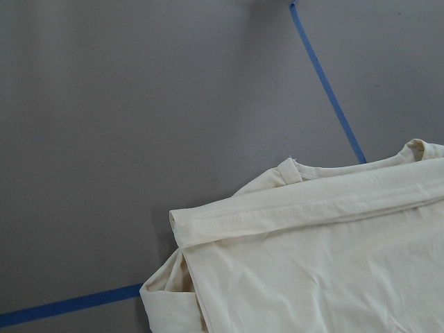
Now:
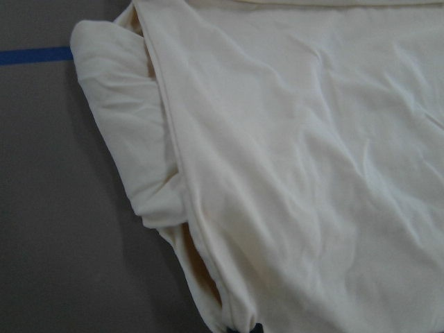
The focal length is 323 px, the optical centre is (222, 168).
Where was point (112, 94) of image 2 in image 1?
out of view
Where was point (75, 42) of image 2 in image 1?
[149, 305]
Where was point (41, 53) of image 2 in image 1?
[117, 295]
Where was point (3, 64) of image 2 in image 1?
[90, 309]
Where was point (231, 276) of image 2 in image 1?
out of view
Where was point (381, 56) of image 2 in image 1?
[362, 270]
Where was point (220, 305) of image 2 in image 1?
out of view
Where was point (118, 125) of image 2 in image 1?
out of view
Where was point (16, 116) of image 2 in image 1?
out of view
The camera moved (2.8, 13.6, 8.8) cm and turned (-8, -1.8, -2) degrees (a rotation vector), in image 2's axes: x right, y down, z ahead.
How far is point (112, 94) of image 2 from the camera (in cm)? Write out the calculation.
In image 1: out of view, so can't triangulate
Depth by eye ~ 16.6 cm
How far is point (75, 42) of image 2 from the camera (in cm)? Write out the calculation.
In image 1: (149, 305)
Lens distortion: small
Corrected for the turn = (149, 305) rotated by (8, 1.8, 2) degrees = (159, 251)
Shift in y = 251 - 42 = 209 px
Pixels from centre = 251 - 168 = 83 px
Depth = (focal length * move down - pixels from centre * move ahead) / shift = (323 * 13.6 - 83 * 8.8) / 209 = (4392.8 - 730.4) / 209 = 3662.4 / 209 = 17.5 cm
